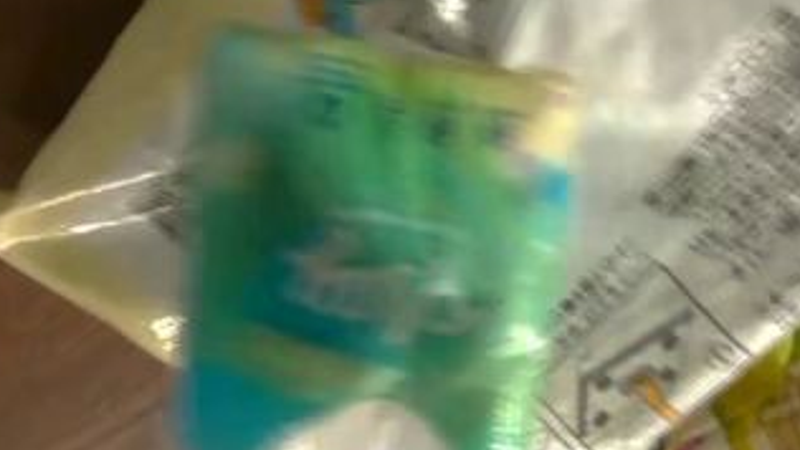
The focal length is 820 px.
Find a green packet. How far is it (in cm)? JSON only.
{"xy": [381, 173], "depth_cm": 10.1}
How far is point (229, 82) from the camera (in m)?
0.10
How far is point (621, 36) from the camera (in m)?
0.12
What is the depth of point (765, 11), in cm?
11.1
